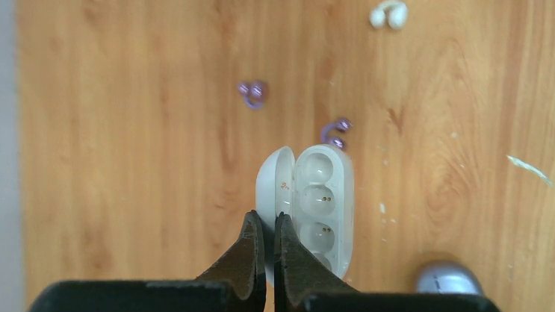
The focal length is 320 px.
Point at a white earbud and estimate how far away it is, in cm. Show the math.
Position in the image: (376, 22)
Endpoints: (370, 14), (406, 14)
Apparent size = 406 - 370 = 36 px
True size: about 2.8 cm
Distance from the camera = focal length * true size / apparent size = 320 * 2.8 / 36 = 24.9 cm
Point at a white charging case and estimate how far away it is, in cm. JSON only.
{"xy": [304, 188], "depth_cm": 14.8}
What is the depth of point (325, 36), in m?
0.281
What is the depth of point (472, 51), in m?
0.240
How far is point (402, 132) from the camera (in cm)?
26.2
